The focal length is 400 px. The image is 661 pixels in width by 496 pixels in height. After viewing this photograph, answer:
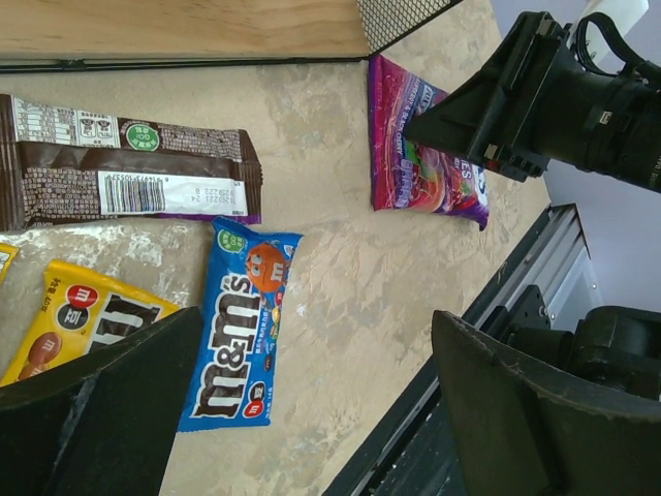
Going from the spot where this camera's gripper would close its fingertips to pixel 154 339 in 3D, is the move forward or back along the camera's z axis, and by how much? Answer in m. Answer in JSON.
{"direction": "back", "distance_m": 0.040}

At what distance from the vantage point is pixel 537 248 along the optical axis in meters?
0.545

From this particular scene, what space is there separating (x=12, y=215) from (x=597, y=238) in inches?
27.95

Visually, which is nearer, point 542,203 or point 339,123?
point 339,123

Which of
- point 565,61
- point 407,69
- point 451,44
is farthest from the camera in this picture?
point 451,44

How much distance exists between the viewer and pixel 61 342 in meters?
0.182

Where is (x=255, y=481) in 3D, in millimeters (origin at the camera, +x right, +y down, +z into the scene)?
(-53, 149, 258)

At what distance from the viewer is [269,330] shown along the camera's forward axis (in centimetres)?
24.8

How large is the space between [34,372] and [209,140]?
149 millimetres

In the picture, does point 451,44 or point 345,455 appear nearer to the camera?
point 345,455

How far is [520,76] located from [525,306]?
30.9cm

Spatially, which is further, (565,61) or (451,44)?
(451,44)

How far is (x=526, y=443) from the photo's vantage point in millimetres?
76

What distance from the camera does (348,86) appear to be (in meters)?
0.335

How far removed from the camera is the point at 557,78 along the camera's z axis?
25.5cm

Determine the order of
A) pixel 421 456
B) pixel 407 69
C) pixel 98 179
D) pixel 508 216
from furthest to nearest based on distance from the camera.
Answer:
pixel 508 216, pixel 407 69, pixel 421 456, pixel 98 179

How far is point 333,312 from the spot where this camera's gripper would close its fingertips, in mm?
162

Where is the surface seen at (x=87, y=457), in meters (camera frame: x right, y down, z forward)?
(-0.050, 0.041, 0.079)

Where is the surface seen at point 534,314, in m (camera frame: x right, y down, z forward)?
(0.247, 0.079, 0.500)

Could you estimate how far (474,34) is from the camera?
0.474 meters

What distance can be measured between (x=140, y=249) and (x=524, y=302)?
432mm

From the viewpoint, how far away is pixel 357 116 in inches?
13.38

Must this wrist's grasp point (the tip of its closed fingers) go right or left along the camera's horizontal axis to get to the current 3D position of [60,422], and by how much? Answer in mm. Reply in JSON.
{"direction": "left", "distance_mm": 41}

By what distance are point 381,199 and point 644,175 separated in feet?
0.570

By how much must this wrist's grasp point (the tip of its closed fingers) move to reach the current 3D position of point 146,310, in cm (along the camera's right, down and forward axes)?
(-9.1, 0.6, 6.0)

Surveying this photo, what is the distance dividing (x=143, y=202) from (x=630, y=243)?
2.181 feet

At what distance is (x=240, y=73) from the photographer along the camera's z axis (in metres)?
0.270
